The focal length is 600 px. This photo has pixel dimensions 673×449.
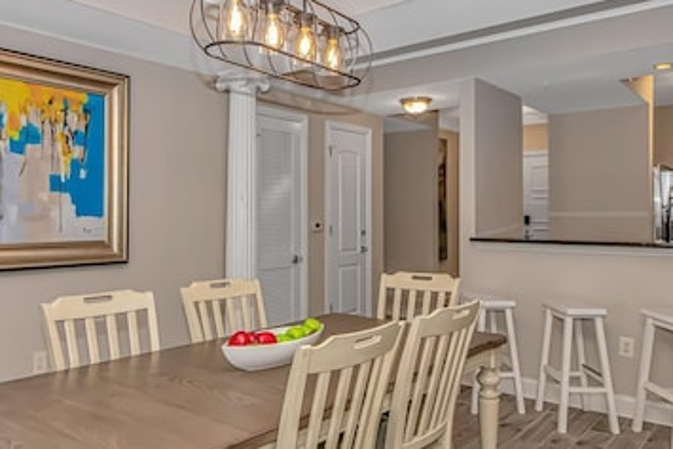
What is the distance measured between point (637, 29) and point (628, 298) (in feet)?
5.28

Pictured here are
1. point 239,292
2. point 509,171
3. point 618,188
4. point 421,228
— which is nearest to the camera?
point 239,292

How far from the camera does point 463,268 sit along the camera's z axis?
14.4 ft

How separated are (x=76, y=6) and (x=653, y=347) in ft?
12.1

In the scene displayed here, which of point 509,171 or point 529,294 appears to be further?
point 509,171

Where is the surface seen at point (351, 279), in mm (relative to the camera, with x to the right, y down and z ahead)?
(140, 530, 5827)

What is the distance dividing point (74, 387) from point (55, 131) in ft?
6.15

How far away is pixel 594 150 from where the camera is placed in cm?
601

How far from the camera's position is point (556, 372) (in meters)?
3.86

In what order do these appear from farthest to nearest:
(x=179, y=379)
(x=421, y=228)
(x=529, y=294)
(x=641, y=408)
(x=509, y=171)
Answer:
1. (x=421, y=228)
2. (x=509, y=171)
3. (x=529, y=294)
4. (x=641, y=408)
5. (x=179, y=379)

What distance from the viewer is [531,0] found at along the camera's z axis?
2.87 meters

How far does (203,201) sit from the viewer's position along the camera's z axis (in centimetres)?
418

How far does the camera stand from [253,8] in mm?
2108

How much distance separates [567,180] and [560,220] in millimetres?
452

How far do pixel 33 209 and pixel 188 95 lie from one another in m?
1.35

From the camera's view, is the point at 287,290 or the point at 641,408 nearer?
the point at 641,408

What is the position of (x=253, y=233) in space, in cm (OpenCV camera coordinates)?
(-60, 7, 425)

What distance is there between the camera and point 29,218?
10.4 ft

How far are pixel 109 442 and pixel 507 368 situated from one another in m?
3.23

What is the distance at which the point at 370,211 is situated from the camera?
5976mm

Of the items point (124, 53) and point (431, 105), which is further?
point (431, 105)

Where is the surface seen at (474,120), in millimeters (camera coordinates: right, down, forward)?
(1002, -763, 4372)

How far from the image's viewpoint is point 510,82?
455 centimetres
